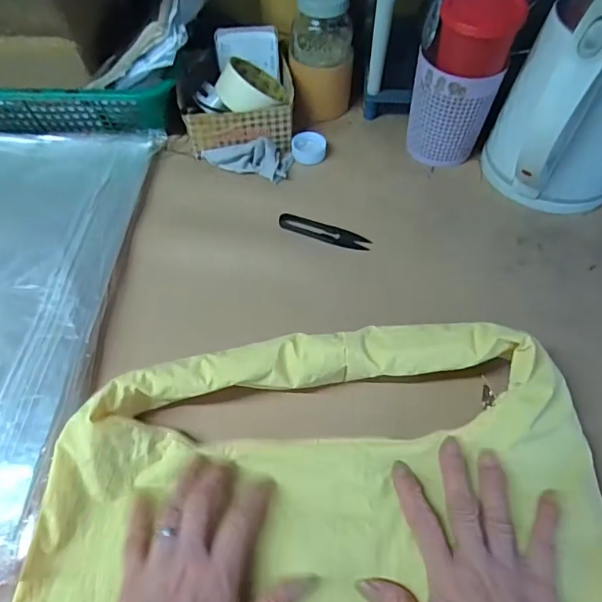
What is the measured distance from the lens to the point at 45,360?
40.5 cm

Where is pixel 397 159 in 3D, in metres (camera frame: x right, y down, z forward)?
(0.118, -0.174, 0.584)

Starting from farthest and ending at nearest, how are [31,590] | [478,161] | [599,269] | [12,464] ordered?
[478,161] > [599,269] > [12,464] > [31,590]

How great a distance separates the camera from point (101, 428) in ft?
1.121

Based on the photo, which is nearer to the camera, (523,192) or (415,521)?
(415,521)

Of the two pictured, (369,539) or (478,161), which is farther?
(478,161)

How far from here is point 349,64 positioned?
0.598 m

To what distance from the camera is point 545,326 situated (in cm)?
45.1

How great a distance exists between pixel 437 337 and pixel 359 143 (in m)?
0.323

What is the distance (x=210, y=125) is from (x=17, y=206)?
0.735 ft

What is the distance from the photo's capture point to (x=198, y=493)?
0.319 meters

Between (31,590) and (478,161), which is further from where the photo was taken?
(478,161)

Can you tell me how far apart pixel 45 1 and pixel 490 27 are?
461 mm

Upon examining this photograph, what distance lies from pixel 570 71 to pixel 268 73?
1.141 ft

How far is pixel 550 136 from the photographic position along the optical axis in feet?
1.383

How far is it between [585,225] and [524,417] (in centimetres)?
27.7

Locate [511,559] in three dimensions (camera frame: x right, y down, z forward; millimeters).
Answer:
(140, 172, 319)

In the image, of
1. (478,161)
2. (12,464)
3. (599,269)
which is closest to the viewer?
(12,464)

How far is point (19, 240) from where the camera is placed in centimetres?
48.0

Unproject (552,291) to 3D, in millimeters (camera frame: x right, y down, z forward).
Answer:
(248, -10, 471)

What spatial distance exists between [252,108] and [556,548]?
506 millimetres

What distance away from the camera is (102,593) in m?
0.324

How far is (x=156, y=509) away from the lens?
0.331 meters
